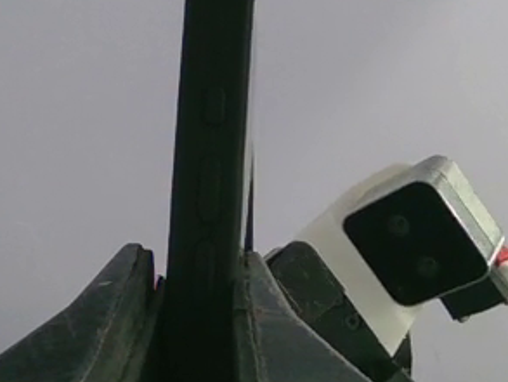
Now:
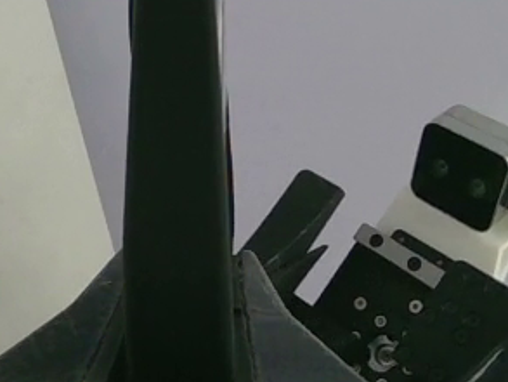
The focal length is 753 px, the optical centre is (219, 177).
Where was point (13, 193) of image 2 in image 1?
out of view
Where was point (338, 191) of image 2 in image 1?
moved
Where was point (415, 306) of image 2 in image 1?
hidden
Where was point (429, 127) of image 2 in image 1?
moved
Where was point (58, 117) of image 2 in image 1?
out of view
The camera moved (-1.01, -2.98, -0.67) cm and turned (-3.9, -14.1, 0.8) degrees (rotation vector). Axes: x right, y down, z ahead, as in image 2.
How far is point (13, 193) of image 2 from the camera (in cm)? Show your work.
In image 1: out of view, so can't triangulate
Depth by eye ≈ 63.4 cm
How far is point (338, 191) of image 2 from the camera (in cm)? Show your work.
In image 1: it moved, so can't triangulate
Depth by eye ≈ 33.3 cm
